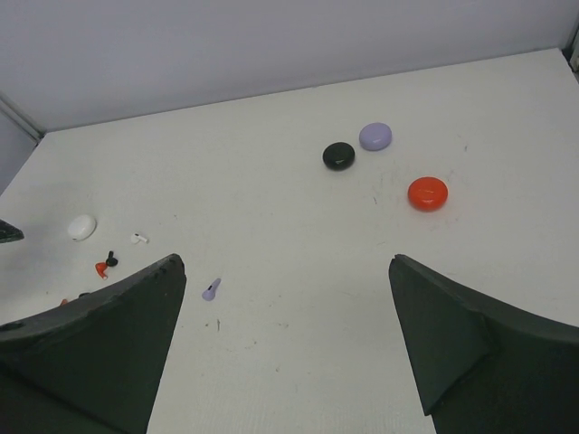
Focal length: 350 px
Operator: Depth difference? the surface at (323, 91) vs. the surface at (476, 125). (Unit: centimetres)
Robot: ~14.5 centimeters
Operator: The surface at (297, 117) — depth? (Unit: centimetres)
Robot: ~63.0 centimeters
Operator: Judging from the image, how far is the surface at (12, 297) from the surface at (346, 110)? (Unit: centimetres)
Robot: ~63.7 centimeters
